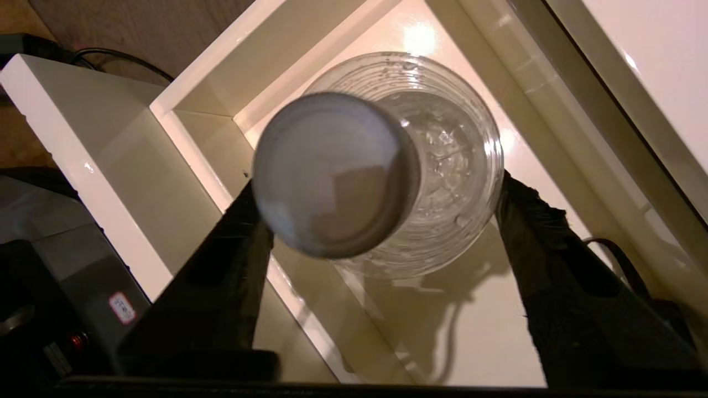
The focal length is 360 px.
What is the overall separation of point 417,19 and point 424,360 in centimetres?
24.4

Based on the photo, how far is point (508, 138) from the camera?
232mm

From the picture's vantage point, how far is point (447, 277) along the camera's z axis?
10.09 inches

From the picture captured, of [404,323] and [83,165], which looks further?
[404,323]

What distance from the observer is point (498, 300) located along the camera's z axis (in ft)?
0.822

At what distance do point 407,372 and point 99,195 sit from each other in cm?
23.5

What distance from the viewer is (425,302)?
0.263 metres

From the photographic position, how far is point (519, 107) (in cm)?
22.5

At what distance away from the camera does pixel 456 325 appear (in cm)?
26.0

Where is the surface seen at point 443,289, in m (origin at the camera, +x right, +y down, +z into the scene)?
(0.063, 0.064, 0.258)

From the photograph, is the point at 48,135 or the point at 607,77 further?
the point at 48,135

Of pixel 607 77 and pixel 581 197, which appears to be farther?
pixel 581 197

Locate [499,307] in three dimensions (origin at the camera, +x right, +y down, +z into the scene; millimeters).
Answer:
(101, 75, 251)

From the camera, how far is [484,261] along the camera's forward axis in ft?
0.810

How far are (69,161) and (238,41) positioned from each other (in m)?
0.105

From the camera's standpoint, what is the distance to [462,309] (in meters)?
0.257

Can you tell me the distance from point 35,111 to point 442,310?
0.264 meters

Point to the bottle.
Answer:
(397,166)
